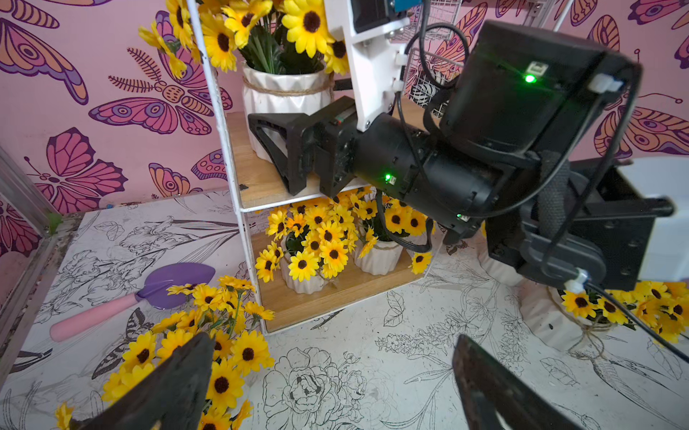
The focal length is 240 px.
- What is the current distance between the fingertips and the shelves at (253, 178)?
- 17.5 cm
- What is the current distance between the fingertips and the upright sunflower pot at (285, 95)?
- 18.1 cm
